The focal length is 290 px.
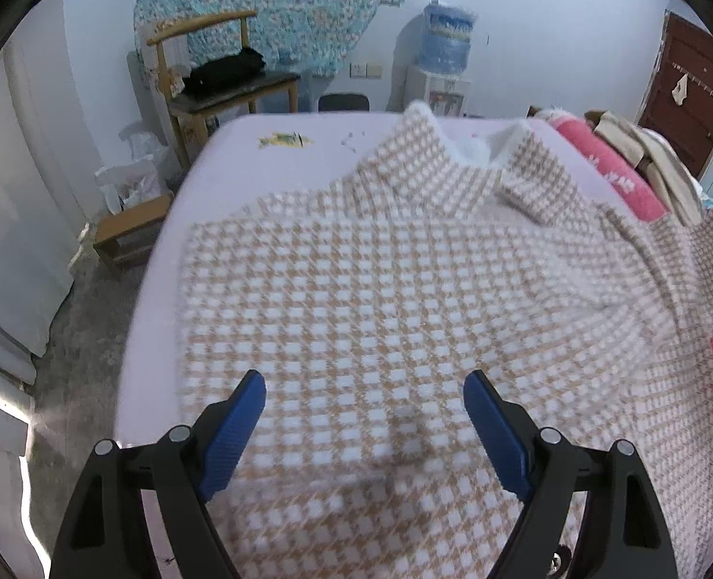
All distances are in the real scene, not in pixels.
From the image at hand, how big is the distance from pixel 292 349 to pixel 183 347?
0.212 ft

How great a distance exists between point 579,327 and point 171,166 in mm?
1448

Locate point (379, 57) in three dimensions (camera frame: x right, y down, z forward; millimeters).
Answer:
(116, -1230, 1198)

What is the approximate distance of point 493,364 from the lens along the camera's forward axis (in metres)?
0.140

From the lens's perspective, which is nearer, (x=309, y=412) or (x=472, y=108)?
(x=309, y=412)

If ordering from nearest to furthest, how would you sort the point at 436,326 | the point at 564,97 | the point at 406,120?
the point at 436,326
the point at 406,120
the point at 564,97

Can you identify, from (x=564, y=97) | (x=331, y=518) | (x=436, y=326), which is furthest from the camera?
(x=564, y=97)

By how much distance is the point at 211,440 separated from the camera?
6.9 centimetres

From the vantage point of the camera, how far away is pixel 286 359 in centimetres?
13.9

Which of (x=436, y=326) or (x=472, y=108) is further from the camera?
(x=472, y=108)

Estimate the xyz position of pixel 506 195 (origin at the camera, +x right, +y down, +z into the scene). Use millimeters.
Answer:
(141, -89, 241)

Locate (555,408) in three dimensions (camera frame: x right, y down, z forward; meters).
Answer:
(0.103, 0.061, 0.117)

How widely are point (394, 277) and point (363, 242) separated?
1.27 inches

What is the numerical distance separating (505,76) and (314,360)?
187.8cm

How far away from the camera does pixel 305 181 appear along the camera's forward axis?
0.895 ft

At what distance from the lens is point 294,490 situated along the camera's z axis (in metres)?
0.104

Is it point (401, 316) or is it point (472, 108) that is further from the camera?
point (472, 108)

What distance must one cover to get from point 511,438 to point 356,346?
0.291ft

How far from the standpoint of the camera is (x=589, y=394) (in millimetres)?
118

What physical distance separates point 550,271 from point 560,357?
6.9 cm

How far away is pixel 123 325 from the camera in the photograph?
67.8 centimetres

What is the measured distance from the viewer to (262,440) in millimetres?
112

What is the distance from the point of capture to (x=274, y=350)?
0.142m
